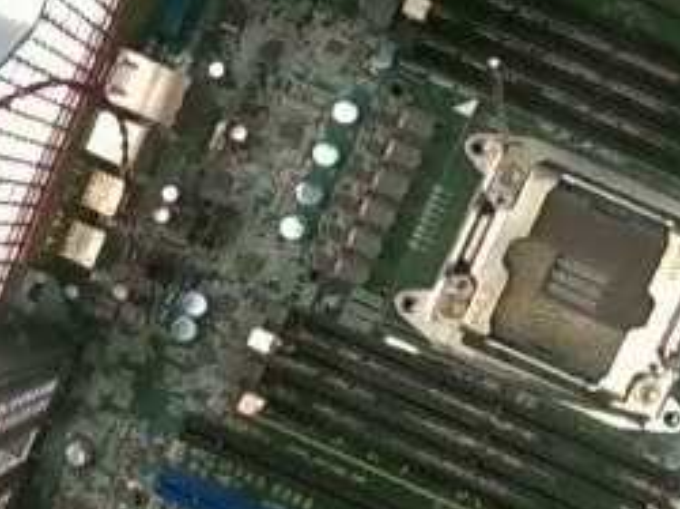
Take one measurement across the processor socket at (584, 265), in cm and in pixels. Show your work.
Real size ≈ 7.3 cm
Edges: (534, 381), (624, 174)
Size in pixels = √((624 − 534)² + (381 − 174)²) = 226 px
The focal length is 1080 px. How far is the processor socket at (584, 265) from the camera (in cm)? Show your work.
Depth = focal length × real size ÷ size in pixels = 1080 × 7.3 ÷ 226 = 34.9 cm
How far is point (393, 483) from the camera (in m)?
0.36
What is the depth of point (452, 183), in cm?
35.3
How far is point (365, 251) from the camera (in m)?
0.35
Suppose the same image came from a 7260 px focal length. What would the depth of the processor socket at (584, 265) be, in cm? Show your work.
Depth = focal length × real size ÷ size in pixels = 7260 × 7.3 ÷ 226 = 234.5 cm
